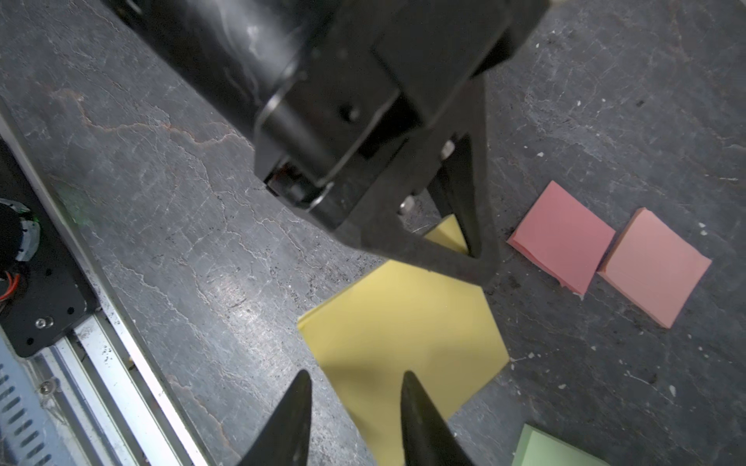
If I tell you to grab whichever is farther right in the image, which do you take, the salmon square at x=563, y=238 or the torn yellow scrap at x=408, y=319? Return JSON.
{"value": "the salmon square"}
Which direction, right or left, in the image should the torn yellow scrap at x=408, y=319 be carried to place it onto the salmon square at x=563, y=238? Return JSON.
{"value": "right"}
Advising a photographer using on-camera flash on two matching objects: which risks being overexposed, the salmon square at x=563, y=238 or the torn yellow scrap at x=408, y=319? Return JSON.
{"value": "the torn yellow scrap"}
